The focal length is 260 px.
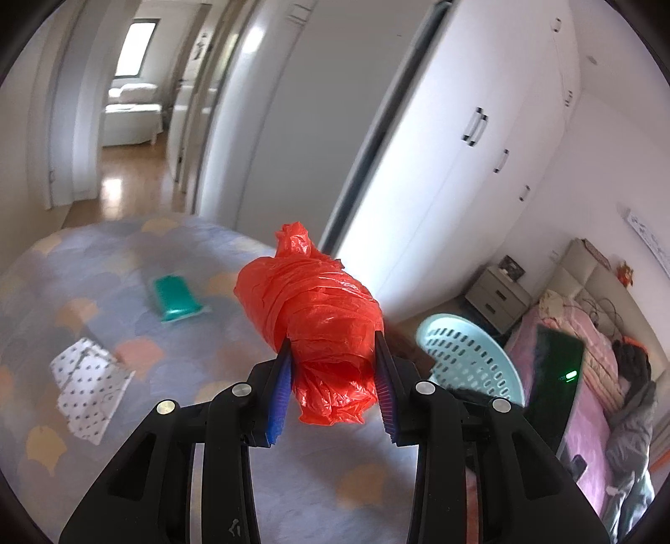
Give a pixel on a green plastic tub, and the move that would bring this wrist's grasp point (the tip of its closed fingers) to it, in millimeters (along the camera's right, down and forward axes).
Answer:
(466, 352), offset (294, 134, 371)

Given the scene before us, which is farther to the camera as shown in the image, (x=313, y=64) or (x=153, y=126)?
(x=153, y=126)

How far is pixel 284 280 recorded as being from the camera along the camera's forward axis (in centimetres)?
13.6

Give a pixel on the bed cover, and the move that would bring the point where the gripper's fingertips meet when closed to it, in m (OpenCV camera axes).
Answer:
(126,260), offset (-0.258, -0.055, 0.111)

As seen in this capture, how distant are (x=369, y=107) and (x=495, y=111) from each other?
19.81 inches

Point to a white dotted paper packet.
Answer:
(90, 385)

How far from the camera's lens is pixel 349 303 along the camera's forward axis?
0.125 metres

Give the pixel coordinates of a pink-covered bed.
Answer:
(586, 377)

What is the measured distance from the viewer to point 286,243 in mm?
160

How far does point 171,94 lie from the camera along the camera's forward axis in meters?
2.727

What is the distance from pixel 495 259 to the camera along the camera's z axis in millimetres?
2058

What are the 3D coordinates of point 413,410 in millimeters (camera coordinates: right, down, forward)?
(24, 41, 69)

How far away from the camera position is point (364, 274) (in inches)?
31.23

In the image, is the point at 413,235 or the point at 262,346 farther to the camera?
the point at 413,235

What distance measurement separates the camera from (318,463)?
181mm

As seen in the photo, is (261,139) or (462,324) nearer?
(462,324)

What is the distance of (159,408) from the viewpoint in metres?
0.060

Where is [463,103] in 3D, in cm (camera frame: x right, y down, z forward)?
(33.4, -44.8, 49.1)

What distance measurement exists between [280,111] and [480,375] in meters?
0.982

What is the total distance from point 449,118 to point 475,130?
0.618 feet

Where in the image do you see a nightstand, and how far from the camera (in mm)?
[498,299], 1768 mm

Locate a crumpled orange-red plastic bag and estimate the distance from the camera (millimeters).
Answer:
[310, 301], 124 millimeters

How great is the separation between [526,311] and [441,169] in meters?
1.692
